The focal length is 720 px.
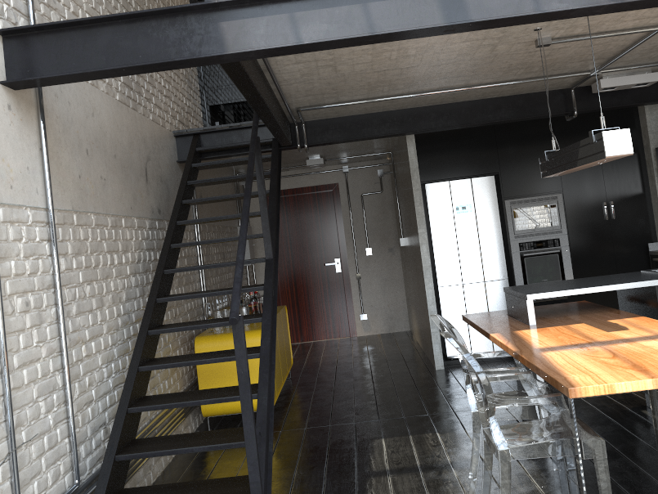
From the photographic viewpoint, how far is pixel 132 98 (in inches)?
203

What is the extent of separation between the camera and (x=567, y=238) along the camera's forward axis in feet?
24.3

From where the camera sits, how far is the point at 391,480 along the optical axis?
427cm

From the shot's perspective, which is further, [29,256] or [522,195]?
[522,195]

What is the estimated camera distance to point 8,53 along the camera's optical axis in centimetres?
315

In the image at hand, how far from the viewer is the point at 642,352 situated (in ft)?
11.1

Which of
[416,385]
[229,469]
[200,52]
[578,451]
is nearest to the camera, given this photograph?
[578,451]

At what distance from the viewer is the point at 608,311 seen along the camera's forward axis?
4.79 m

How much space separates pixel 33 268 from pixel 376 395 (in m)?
3.89

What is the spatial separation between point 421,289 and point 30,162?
16.9 feet

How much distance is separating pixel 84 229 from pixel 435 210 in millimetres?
4274

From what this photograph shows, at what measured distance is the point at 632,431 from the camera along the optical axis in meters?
4.65

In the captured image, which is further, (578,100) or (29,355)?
(578,100)

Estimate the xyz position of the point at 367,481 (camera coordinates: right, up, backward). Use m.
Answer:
(0.22, -1.35, -4.30)

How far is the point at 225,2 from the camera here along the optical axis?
3071 millimetres

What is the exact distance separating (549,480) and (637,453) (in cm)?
64

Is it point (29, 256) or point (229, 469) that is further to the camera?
point (229, 469)

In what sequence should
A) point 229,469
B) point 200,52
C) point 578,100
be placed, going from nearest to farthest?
point 200,52 < point 229,469 < point 578,100

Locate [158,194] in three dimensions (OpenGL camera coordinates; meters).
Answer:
(-1.32, 0.41, -5.56)

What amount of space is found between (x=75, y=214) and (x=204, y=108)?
4.17 metres

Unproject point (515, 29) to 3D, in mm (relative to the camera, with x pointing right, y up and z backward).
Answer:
(1061, 1240, -4059)

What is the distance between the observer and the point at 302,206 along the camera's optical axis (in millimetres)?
10492

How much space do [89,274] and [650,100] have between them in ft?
16.1
